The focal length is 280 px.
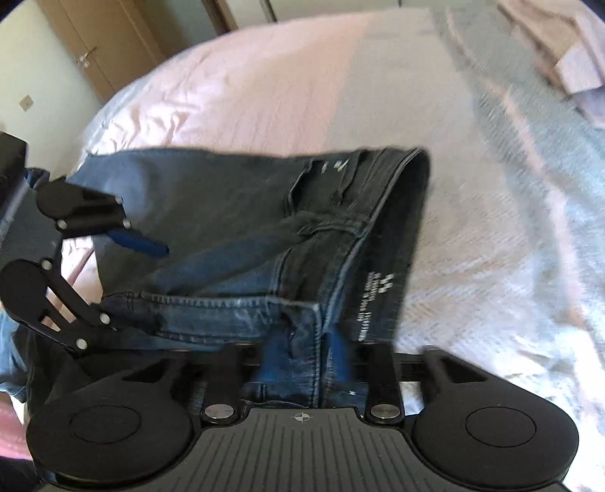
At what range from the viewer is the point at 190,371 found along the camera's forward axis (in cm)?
7.6

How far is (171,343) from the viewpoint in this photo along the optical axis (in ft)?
0.635

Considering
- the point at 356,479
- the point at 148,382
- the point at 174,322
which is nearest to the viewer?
the point at 356,479

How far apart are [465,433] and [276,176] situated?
0.859 ft

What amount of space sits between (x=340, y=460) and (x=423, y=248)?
20.0 cm

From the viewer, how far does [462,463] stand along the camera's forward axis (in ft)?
0.122

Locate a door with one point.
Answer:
[98,49]

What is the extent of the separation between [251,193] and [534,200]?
292mm

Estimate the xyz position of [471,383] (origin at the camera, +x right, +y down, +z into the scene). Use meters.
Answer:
(0.045, 0.032, 0.062)

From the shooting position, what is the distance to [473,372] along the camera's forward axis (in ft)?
0.228

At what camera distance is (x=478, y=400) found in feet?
0.176

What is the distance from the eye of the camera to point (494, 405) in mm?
51

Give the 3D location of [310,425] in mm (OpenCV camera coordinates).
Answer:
(1, 35, 54)

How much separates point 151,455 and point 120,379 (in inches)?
1.25

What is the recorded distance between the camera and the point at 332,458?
0.043 meters

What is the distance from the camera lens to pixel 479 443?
41 millimetres

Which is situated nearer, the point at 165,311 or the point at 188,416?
the point at 188,416

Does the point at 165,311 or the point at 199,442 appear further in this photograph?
the point at 165,311
